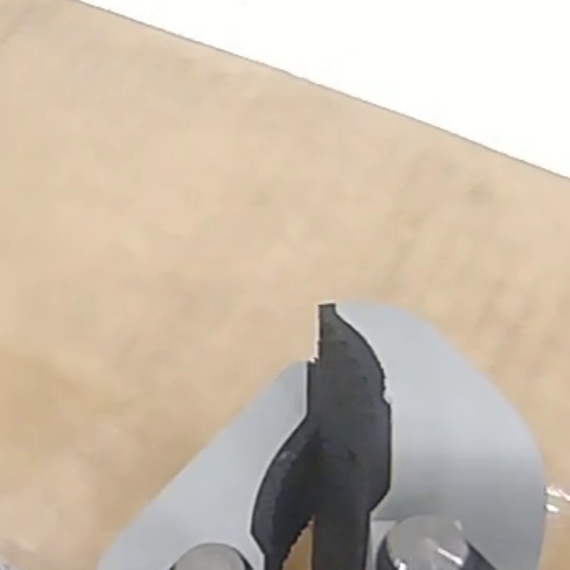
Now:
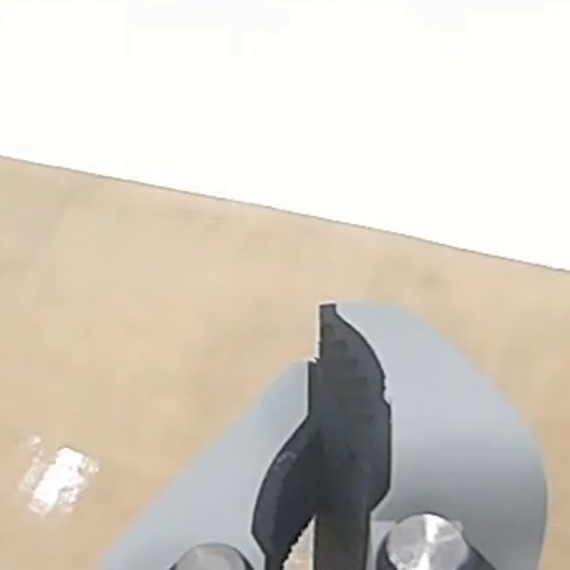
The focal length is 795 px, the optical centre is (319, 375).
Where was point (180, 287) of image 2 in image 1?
[159, 152]
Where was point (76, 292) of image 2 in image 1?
[20, 137]
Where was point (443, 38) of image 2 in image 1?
out of view
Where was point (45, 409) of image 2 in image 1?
out of view
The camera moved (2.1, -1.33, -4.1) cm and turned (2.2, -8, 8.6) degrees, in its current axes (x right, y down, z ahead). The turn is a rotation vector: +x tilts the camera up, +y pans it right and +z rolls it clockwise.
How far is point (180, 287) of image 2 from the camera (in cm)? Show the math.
Same point in image 1: (159, 152)
Lens distortion: small
Without the rotation = (159, 152) rotated by (-2.2, 8, -8.6) degrees = (244, 206)
Shift in y = 206 - 287 = -81 px
Pixels from centre = 206 - 375 = -169 px
Depth = (focal length * move down - pixels from centre * move ahead) / shift = (795 * (-1.33) - (-169) * (-4.1)) / (-81) = (-1057.35 - 692.9) / (-81) = -1750.25 / (-81) = 21.6 cm
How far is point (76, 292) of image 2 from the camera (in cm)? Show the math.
Same point in image 1: (20, 137)
Lens distortion: small
Without the rotation = (20, 137) rotated by (-2.2, 8, -8.6) degrees = (115, 216)
Shift in y = 216 - 292 = -76 px
Pixels from centre = 216 - 375 = -159 px
Depth = (focal length * move down - pixels from centre * move ahead) / shift = (795 * (-1.33) - (-159) * (-4.1)) / (-76) = (-1057.35 - 651.9) / (-76) = -1709.25 / (-76) = 22.5 cm
